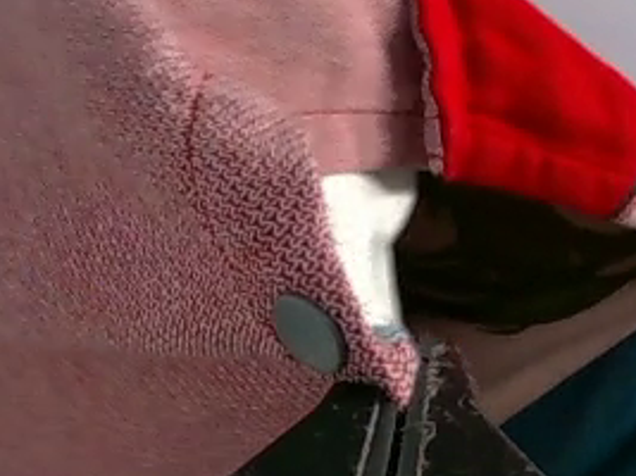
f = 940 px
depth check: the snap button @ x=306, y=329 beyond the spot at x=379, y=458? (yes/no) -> Yes.
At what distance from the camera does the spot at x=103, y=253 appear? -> 140 mm.
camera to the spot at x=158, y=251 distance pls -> 136 mm.
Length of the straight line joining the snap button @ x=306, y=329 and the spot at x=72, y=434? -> 43 mm.
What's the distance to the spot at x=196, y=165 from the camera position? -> 132 mm.
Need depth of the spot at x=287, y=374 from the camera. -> 130 mm.
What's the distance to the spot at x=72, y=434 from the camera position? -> 145 mm.
